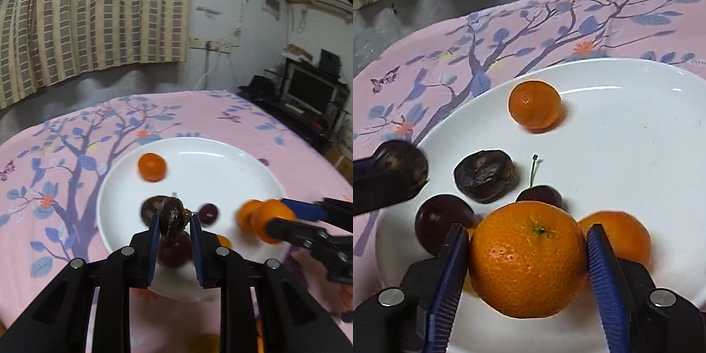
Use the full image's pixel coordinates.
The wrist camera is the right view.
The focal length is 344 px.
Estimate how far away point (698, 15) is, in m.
0.357
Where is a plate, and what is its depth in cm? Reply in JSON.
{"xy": [692, 157], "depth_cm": 20.9}
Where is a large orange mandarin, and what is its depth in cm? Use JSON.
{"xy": [526, 258], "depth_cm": 10.8}
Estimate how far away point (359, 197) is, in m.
0.143
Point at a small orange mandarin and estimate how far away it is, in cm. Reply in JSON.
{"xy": [534, 104], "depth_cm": 27.5}
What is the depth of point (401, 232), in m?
0.228
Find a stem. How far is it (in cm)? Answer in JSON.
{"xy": [534, 172], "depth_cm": 25.7}
